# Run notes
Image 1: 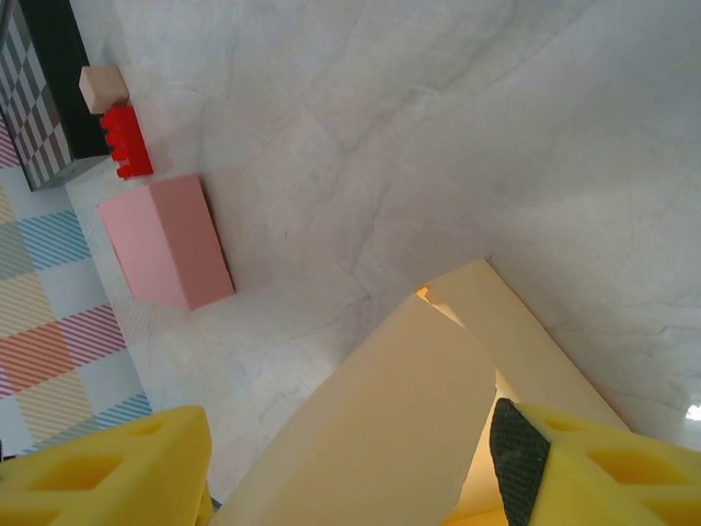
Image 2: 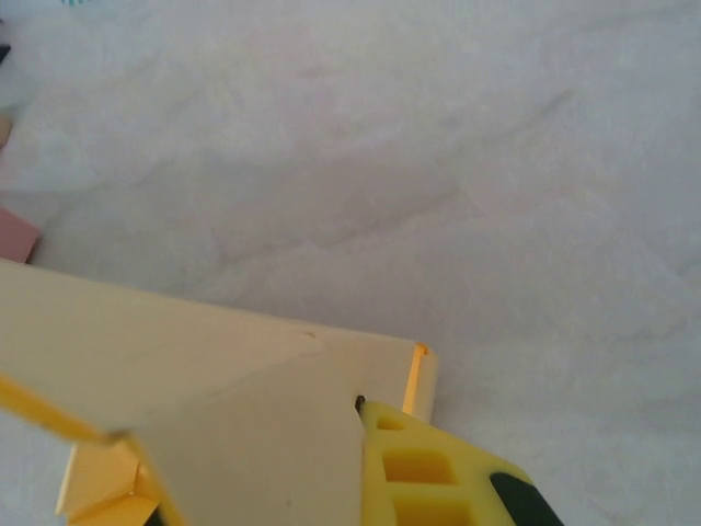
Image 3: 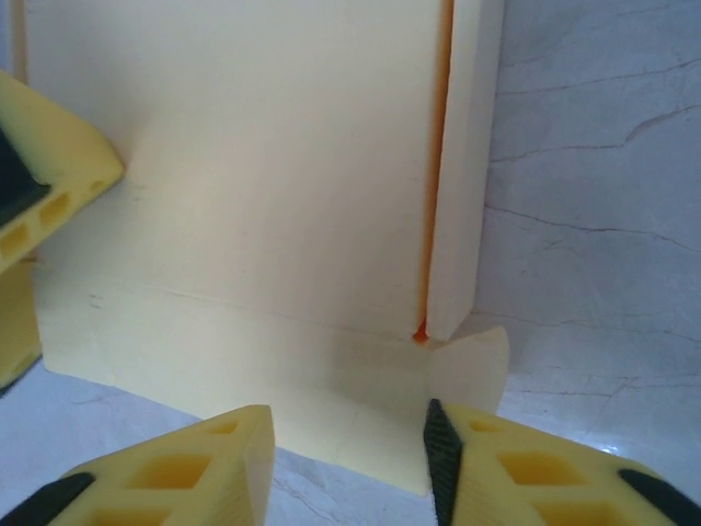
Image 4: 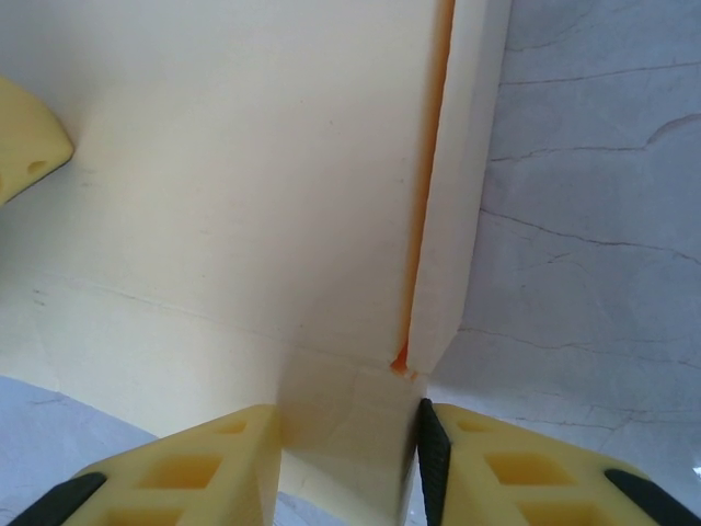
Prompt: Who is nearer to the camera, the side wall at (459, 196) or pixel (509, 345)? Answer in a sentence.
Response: The nearer one is the side wall at (459, 196).

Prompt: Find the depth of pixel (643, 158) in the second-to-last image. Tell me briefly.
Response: Close to 102 mm.

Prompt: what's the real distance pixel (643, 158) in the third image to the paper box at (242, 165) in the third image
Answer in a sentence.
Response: It's about 97 mm.

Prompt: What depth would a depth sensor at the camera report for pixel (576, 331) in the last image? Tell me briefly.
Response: Depth: 100 mm.

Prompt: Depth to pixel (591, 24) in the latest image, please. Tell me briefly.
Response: Close to 92 mm.

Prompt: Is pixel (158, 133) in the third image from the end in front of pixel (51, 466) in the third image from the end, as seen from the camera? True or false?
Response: false

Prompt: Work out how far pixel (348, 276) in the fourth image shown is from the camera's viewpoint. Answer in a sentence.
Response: Pixel (348, 276) in the fourth image shown sits about 85 mm away.

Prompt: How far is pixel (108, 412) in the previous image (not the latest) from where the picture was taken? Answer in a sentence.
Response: I'd estimate 208 mm.

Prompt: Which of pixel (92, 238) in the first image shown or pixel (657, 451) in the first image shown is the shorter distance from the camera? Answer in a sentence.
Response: Pixel (657, 451) in the first image shown sits closer.

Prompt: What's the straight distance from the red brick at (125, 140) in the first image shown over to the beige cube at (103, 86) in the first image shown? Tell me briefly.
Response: Close to 50 mm.

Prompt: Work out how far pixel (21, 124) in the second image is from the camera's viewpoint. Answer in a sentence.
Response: That's 405 mm.

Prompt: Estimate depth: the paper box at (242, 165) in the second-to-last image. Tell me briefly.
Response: Estimated at 106 mm.

